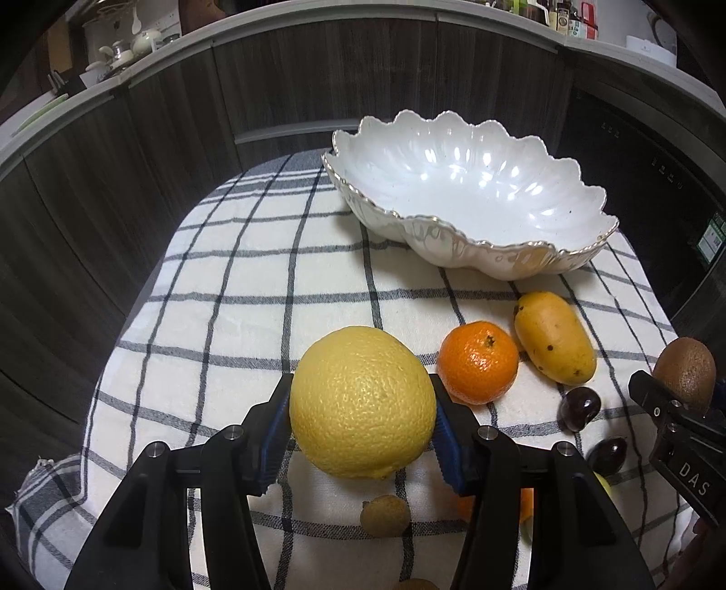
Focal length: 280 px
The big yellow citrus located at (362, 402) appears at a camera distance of 7.7 centimetres.
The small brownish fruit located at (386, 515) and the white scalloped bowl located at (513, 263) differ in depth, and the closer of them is the small brownish fruit.
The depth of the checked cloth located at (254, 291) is 20.5 centimetres.
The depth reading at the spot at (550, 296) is 15.1 centimetres.
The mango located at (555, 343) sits 13.6 centimetres from the camera.
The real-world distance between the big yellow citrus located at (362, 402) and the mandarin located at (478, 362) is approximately 7.7 centimetres.
